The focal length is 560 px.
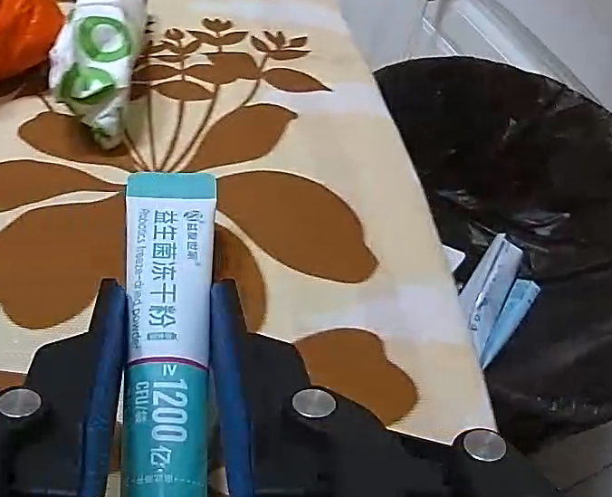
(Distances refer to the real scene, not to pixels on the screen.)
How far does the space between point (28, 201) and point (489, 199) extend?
14.55 inches

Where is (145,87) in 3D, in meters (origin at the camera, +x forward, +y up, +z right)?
(0.192, 0.059, -0.058)

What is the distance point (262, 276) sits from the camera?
6.02 inches

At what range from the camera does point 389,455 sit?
7.5cm

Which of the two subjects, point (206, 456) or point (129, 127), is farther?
point (129, 127)

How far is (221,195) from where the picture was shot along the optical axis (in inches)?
6.60

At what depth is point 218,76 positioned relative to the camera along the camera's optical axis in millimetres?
201

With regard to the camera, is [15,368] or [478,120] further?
[478,120]

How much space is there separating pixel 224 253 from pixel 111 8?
0.096 meters

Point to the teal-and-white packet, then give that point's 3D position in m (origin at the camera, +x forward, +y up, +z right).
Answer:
[171,327], at (0.112, -0.017, -0.027)

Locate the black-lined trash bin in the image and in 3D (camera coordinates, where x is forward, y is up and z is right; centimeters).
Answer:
(566,155), at (40.1, 6.3, 20.7)

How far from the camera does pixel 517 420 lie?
0.236 metres

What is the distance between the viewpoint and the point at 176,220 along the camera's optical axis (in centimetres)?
12.9

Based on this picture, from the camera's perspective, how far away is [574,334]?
0.336 metres

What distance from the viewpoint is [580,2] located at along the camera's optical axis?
1.475 feet

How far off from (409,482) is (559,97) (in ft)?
1.257

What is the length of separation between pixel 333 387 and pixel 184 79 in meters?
0.127

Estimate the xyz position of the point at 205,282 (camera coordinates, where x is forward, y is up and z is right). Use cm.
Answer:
(12.2, -0.8, -2.2)

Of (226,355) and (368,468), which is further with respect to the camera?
(226,355)
